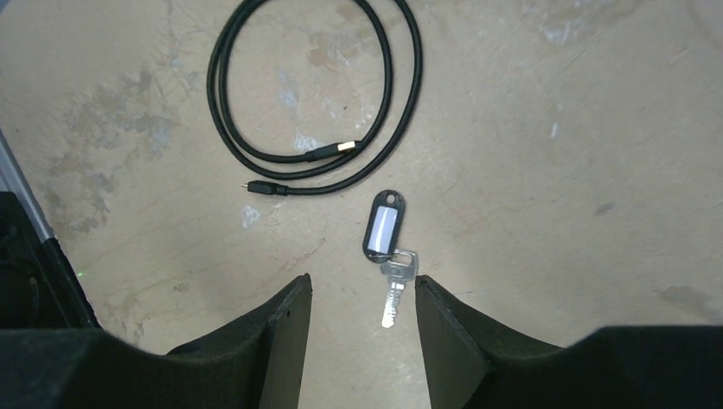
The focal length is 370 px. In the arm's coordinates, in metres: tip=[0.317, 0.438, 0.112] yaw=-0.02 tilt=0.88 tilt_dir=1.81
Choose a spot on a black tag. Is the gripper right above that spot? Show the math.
Black tag: at (384, 227)
Spot straight below the gripper: (409, 253)
Gap right in the image ≈ -0.016 m
Gap up in the image ≈ 0.017 m
Image right, in the arm's axes = (cos(yaw), sin(yaw)) = (cos(-0.02), sin(-0.02)) = (1.000, -0.020)
Image up, in the arm's axes = (-sin(yaw), cos(yaw)) = (0.020, 1.000)
Move = gap right · image right + gap up · image up = -0.016 · (1.000, -0.020) + 0.017 · (0.020, 1.000) = (-0.016, 0.017) m
Target = tip + move = (0.317, 0.438) + (-0.016, 0.017) = (0.301, 0.455) m
Length of the move = √((-0.016)² + 0.017²) = 0.023 m
Lined up (within 0.02 m)? 0.023 ≥ 0.02, so no
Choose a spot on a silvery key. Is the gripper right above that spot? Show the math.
Silvery key: at (394, 291)
Spot straight below the gripper: (409, 253)
Gap right in the image ≈ -0.010 m
Gap up in the image ≈ -0.025 m
Image right, in the arm's axes = (cos(yaw), sin(yaw)) = (cos(-0.02), sin(-0.02)) = (1.000, -0.020)
Image up, in the arm's axes = (-sin(yaw), cos(yaw)) = (0.020, 1.000)
Move = gap right · image right + gap up · image up = -0.010 · (1.000, -0.020) + (-0.025) · (0.020, 1.000) = (-0.011, -0.025) m
Target = tip + move = (0.317, 0.438) + (-0.011, -0.025) = (0.306, 0.413) m
Length of the move = √((-0.011)² + (-0.025)²) = 0.027 m
Lined up (within 0.02 m)? 0.027 ≥ 0.02, so no
